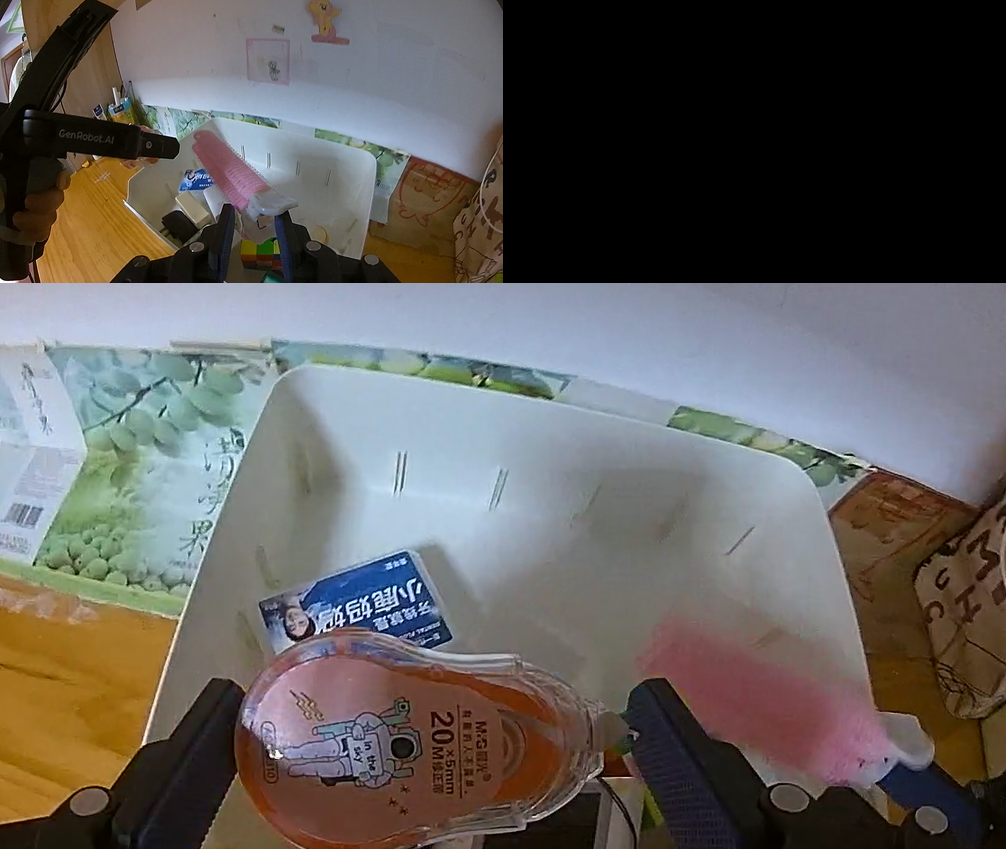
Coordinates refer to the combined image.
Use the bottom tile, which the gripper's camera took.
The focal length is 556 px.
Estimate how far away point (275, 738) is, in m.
0.099
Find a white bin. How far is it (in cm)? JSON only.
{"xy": [827, 567], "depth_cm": 24.3}
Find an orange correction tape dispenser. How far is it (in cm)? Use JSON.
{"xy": [418, 747], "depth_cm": 10.0}
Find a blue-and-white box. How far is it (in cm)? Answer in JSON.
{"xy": [359, 607], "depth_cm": 25.2}
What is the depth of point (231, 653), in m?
0.231
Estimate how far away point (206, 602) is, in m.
0.202
